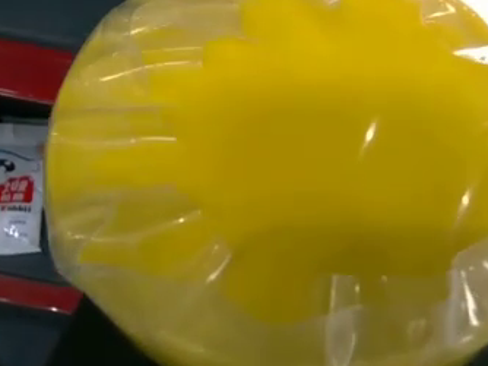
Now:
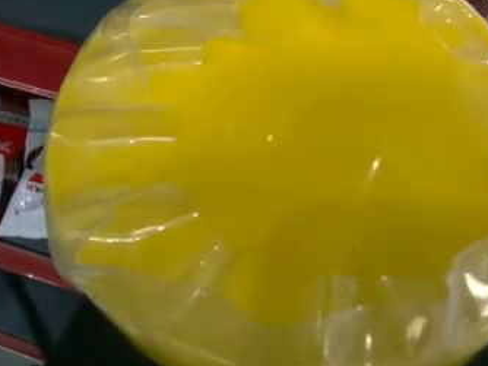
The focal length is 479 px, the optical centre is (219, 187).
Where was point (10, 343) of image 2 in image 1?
out of view
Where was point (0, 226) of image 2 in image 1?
out of view
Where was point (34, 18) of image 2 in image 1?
out of view
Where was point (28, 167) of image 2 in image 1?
out of view
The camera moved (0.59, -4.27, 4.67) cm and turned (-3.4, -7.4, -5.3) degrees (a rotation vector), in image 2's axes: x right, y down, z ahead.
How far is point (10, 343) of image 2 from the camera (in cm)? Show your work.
In image 1: out of view, so can't triangulate
Depth by eye ≈ 102.8 cm
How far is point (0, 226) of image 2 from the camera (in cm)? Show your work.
In image 1: out of view, so can't triangulate
Depth by eye ≈ 68.7 cm
